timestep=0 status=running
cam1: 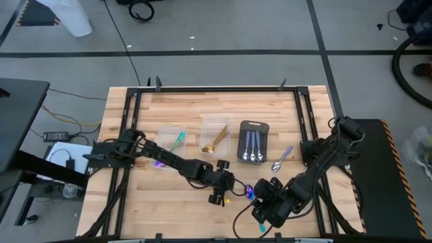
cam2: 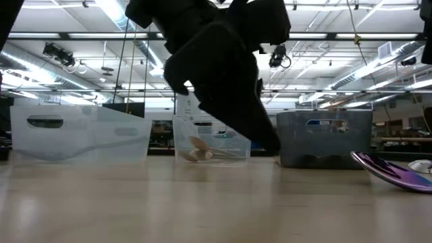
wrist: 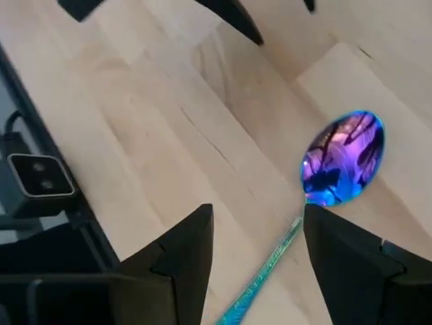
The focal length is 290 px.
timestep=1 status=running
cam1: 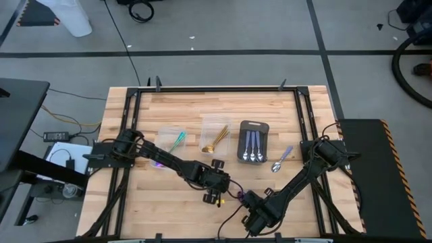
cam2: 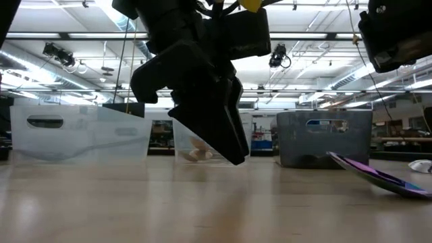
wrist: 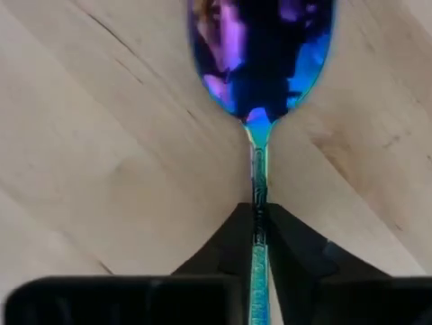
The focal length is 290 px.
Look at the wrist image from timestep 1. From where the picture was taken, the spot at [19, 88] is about 10cm away.
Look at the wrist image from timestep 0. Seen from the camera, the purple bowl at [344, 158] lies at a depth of 17cm.
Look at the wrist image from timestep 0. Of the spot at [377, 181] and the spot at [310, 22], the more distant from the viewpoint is the spot at [310, 22].
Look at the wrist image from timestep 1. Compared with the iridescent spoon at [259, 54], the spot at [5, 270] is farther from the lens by 3cm.
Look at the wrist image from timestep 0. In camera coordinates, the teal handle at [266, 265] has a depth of 20cm.
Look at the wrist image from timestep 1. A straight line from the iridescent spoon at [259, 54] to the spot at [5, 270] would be 12cm long.
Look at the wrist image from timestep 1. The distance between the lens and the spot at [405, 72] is 9cm.
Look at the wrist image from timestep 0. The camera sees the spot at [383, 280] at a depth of 6cm.
